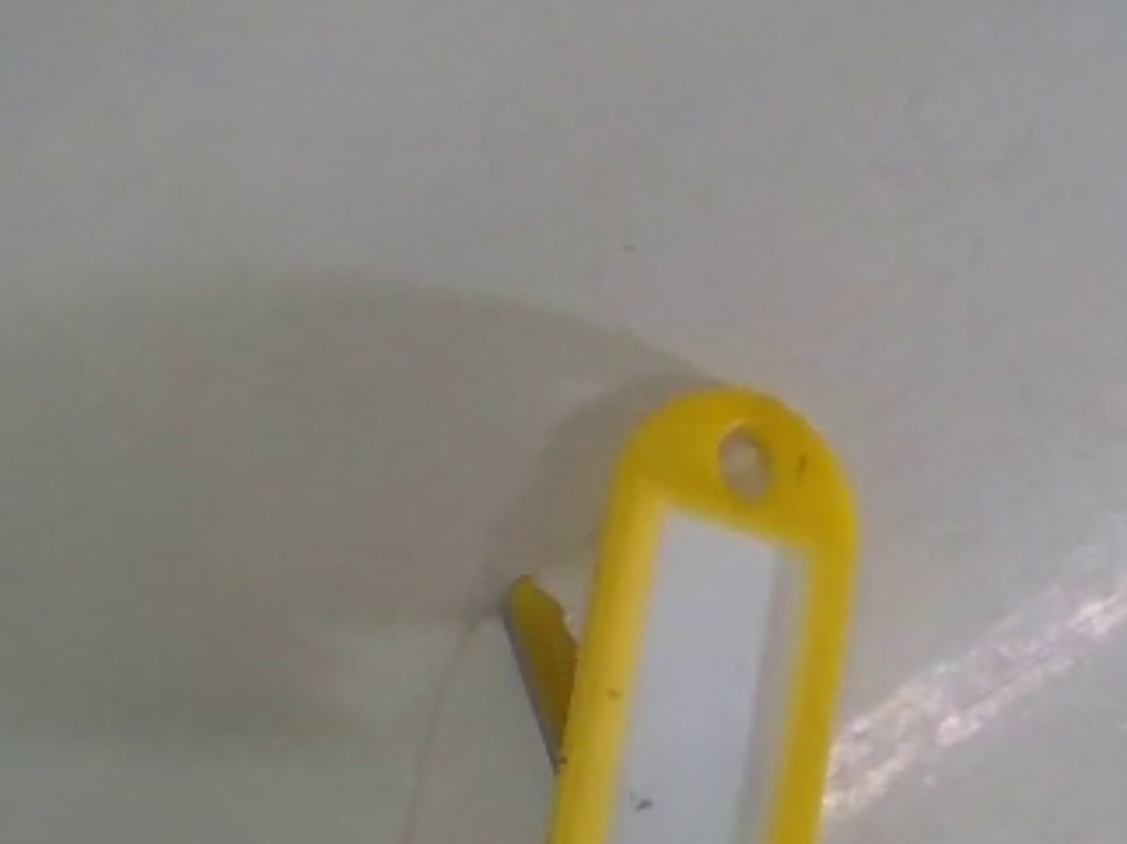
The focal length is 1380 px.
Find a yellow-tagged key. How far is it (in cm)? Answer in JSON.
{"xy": [687, 814], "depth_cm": 10.8}
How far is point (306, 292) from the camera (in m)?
0.108
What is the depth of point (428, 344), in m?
0.110
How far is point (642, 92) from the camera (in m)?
0.108
